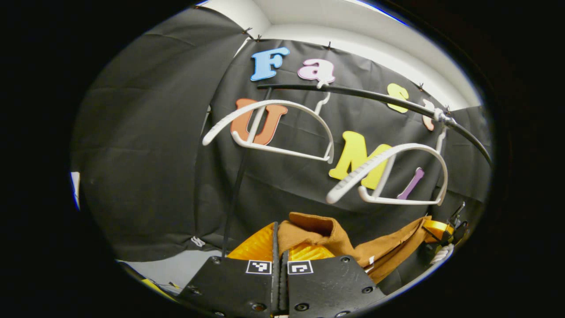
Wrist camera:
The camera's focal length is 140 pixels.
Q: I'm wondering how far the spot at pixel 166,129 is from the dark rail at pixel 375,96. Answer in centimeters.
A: 79.8 cm
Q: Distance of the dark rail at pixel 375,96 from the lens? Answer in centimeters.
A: 18.0 cm
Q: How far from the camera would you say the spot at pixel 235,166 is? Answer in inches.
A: 29.5 in
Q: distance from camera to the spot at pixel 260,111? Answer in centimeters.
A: 15.9 cm
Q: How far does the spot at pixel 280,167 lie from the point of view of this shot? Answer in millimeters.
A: 702 mm
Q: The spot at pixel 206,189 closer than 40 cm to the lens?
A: no
